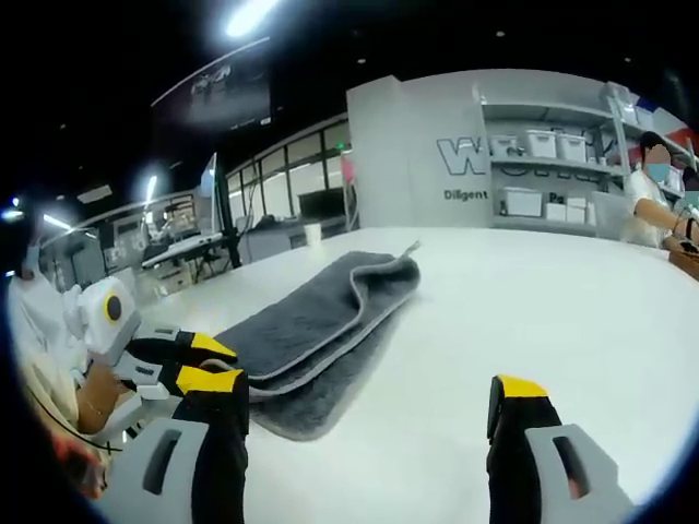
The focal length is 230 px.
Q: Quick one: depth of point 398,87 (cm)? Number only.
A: 220
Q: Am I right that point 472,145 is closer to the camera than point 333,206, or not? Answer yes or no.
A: Yes
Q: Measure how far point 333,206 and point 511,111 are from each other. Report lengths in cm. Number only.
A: 286
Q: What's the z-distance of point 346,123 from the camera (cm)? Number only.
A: 325
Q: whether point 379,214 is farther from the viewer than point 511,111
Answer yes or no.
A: Yes
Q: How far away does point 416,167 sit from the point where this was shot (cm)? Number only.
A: 253
